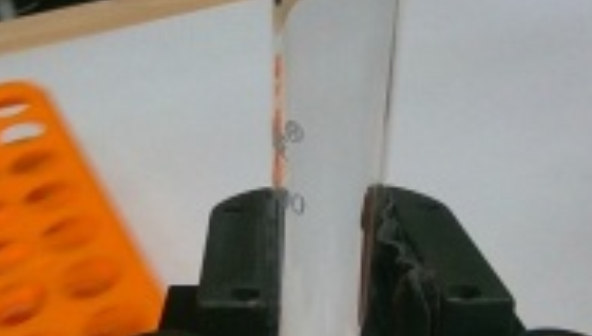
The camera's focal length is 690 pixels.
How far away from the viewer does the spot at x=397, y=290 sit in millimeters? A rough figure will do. 83
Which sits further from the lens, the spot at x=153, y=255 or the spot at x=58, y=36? spot at x=58, y=36
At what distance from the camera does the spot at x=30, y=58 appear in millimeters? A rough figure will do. 410
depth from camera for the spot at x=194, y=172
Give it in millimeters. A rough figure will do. 323
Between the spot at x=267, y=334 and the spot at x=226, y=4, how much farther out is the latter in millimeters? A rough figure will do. 447
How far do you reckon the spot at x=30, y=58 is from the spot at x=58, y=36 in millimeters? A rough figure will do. 70
